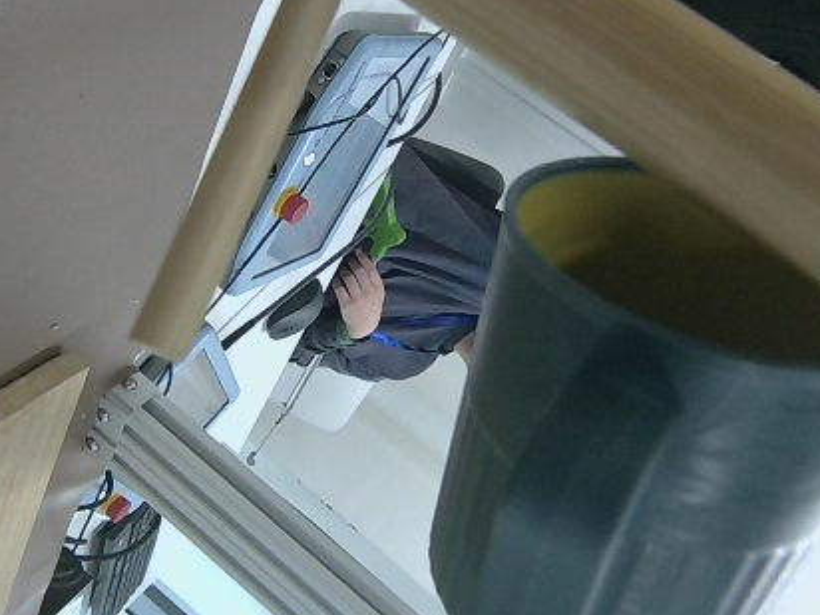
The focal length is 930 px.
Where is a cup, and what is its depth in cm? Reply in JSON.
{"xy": [633, 466], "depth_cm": 14.7}
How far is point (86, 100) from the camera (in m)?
0.364
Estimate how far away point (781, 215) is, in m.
0.140
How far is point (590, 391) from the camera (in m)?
0.151
